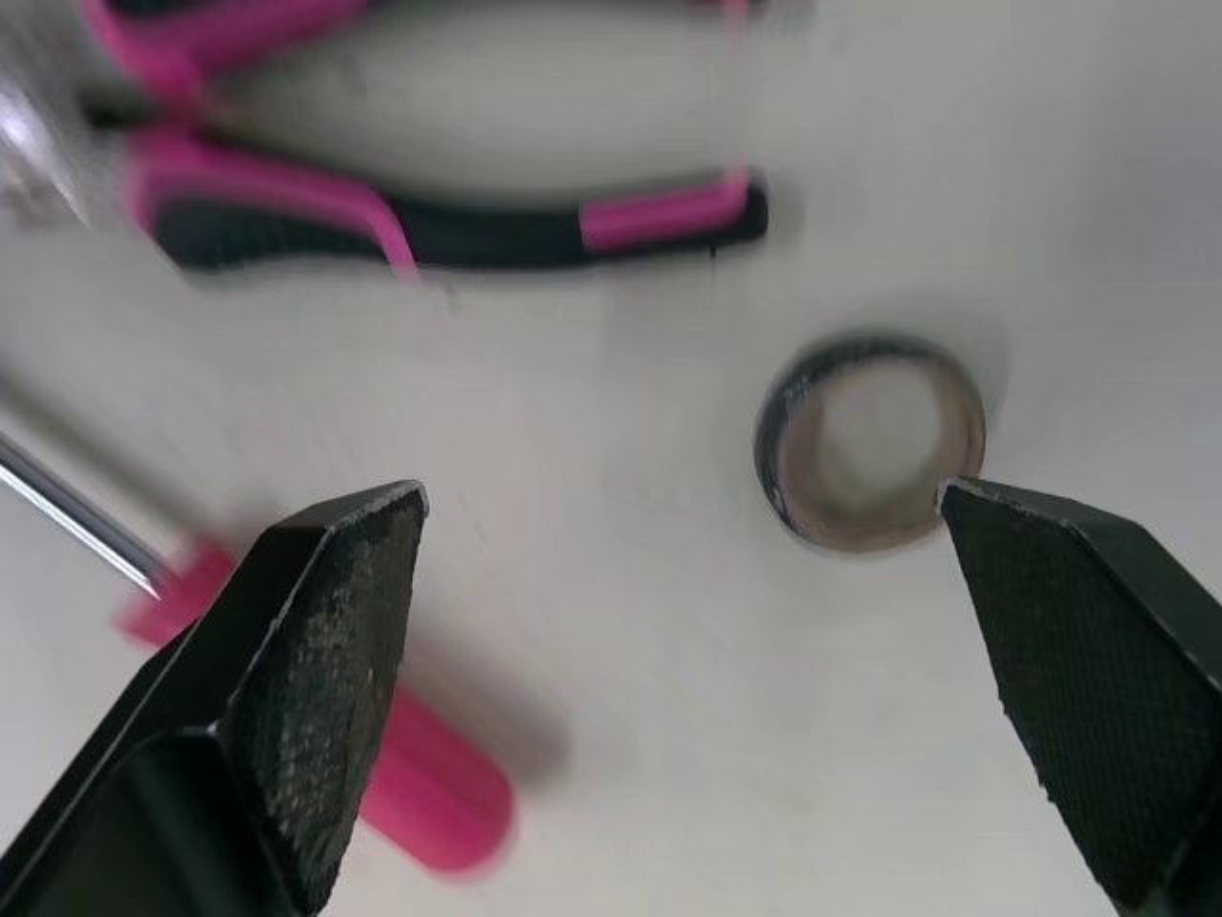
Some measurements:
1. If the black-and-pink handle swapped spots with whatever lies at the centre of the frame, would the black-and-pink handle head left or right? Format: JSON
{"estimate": "right"}
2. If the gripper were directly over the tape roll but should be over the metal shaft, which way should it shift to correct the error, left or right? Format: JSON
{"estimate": "left"}
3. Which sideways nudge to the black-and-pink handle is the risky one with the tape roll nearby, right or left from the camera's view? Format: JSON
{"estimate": "right"}
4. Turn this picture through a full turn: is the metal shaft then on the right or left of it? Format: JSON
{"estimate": "left"}
